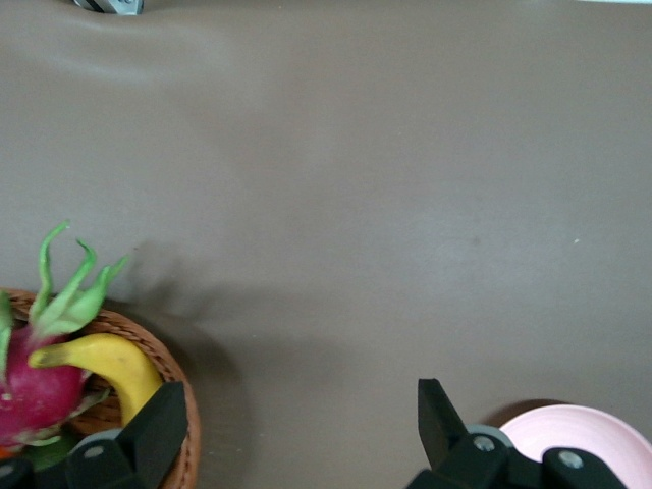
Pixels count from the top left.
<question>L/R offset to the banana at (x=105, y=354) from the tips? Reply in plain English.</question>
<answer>It's 186 mm left.</answer>
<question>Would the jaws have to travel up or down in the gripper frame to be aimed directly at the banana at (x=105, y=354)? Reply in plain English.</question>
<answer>It's down.</answer>
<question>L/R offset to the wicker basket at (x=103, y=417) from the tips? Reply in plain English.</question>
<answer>It's 230 mm left.</answer>
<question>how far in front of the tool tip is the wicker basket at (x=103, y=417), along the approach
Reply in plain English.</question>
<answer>Approx. 244 mm.</answer>
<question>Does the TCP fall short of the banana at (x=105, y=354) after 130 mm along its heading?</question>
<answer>Yes</answer>
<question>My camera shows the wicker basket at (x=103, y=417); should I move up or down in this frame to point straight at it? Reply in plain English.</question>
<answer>Move down in the image.</answer>
